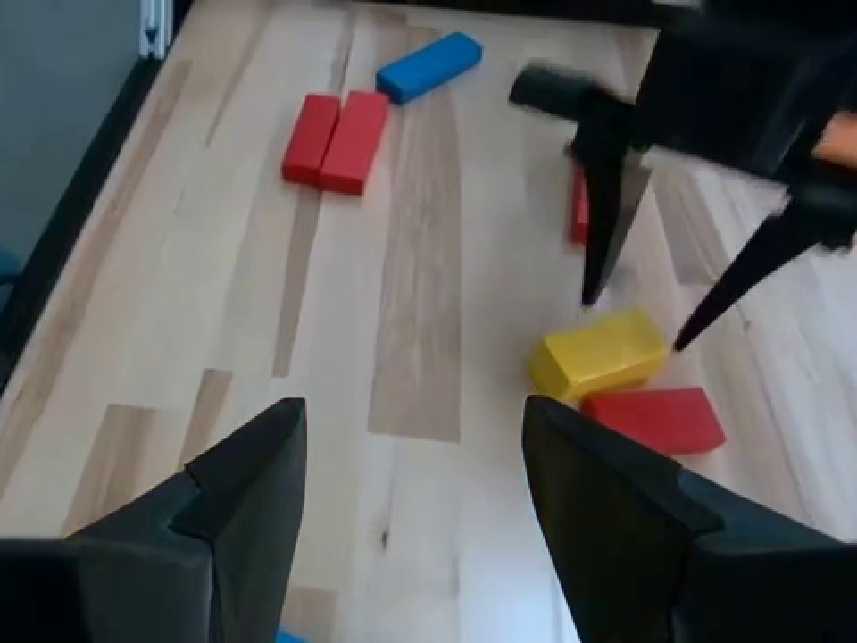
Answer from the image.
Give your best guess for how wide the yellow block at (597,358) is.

approximately 31 mm

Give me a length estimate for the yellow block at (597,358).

approximately 67 mm

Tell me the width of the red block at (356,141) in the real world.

approximately 30 mm

